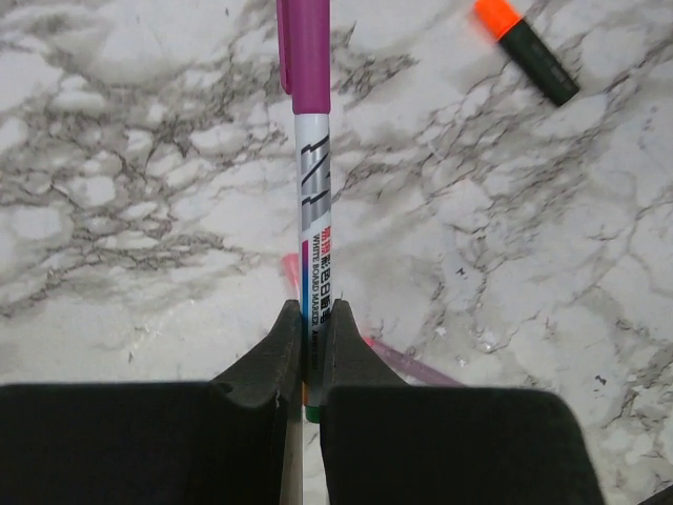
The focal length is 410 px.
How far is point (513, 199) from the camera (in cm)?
32.2
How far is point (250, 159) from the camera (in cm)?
30.1
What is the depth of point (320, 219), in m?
0.11
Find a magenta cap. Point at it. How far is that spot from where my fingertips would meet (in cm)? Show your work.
Where the fingertips would meet: pixel (321, 310), depth ≈ 14.9 cm
Magenta cap: pixel (302, 18), depth ≈ 9.0 cm
Forward = object depth - fingertip depth = 9.0 - 14.9 = -5.9 cm
Right of the fingertips ≈ -0.2 cm
Down from the fingertips ≈ -7.2 cm
Distance = sqrt(forward^2 + right^2 + down^2) = sqrt((-5.9)^2 + (-0.2)^2 + (-7.2)^2) = 9.3 cm
